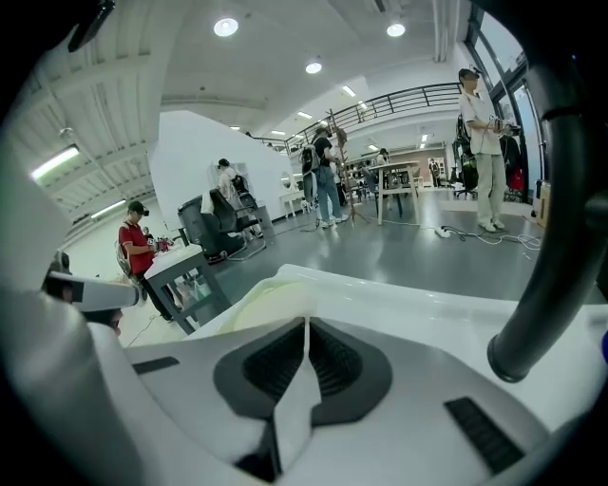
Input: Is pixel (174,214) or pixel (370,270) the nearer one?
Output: pixel (370,270)
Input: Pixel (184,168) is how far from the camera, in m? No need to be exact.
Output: 2.1
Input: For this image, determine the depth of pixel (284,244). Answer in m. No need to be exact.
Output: 2.0
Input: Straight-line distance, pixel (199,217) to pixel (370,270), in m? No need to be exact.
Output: 2.2
